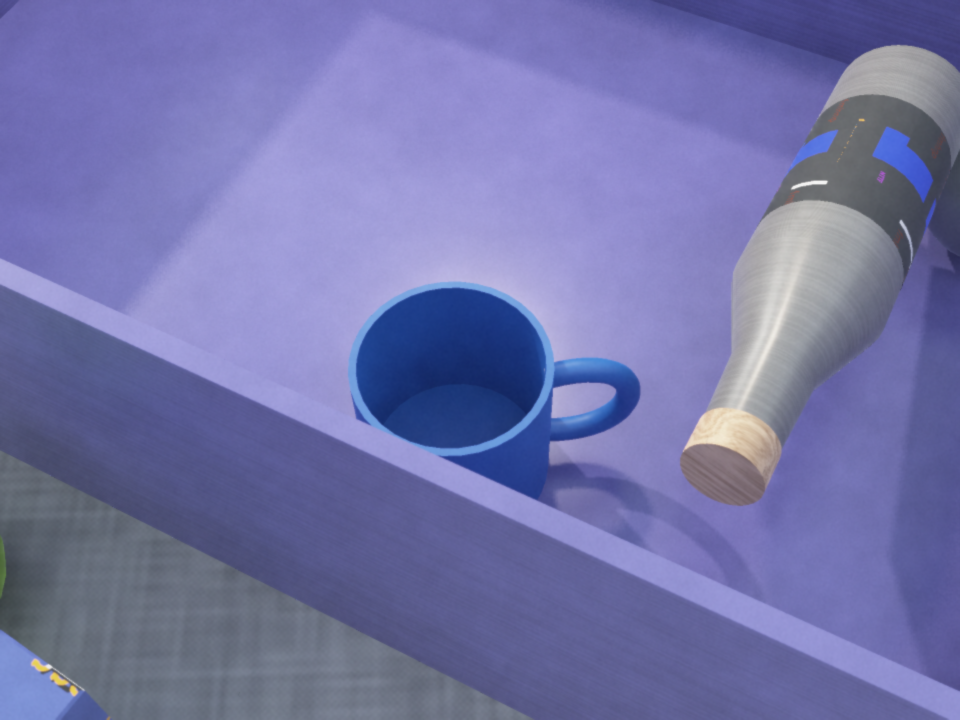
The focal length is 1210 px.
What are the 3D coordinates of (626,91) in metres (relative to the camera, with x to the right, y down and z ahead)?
(0.078, -0.143, 0.643)

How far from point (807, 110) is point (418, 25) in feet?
0.71

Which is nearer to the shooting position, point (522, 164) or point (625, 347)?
point (625, 347)

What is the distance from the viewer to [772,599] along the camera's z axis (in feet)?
1.60

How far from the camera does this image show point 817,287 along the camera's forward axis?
0.43 metres

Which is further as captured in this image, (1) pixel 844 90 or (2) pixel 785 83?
(2) pixel 785 83

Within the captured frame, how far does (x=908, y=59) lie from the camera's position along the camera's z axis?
51.5 centimetres

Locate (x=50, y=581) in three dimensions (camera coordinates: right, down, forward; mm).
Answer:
(-178, 92, 501)

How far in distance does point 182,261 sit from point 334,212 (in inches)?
3.06

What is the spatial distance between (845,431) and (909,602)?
80 mm

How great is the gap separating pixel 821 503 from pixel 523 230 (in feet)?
0.63

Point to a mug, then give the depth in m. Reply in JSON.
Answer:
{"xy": [476, 382], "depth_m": 0.538}

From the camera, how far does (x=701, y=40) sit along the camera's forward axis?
2.173ft

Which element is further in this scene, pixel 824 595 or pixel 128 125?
pixel 128 125

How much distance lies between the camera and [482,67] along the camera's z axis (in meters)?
0.65

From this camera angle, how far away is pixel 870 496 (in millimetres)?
512

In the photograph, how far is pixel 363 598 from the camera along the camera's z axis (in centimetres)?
44.9

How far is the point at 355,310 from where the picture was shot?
569mm
